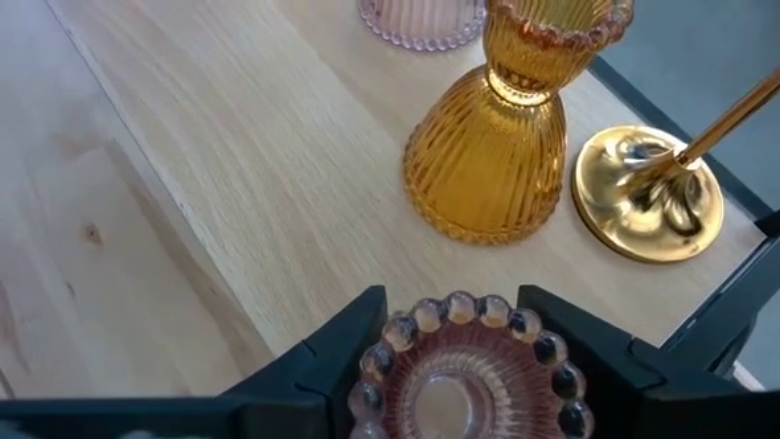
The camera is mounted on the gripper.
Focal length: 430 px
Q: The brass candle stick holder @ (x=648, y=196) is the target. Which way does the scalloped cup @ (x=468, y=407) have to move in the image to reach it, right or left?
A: Right
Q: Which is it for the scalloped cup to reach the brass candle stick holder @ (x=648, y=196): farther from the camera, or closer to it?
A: Farther
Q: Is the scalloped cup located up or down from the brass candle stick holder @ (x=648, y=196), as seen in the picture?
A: Down
